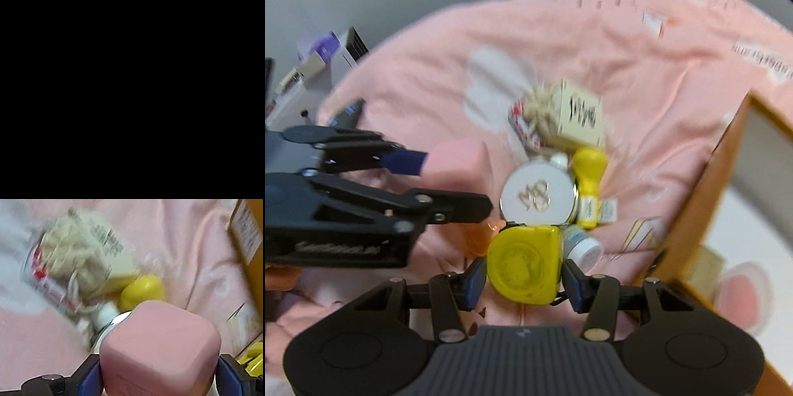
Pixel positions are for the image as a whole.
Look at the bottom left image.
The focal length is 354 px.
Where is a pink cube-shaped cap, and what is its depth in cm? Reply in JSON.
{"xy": [159, 355], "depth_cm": 12.6}
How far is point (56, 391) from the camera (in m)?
0.105
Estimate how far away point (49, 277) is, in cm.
24.7
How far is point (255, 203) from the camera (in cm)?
34.8
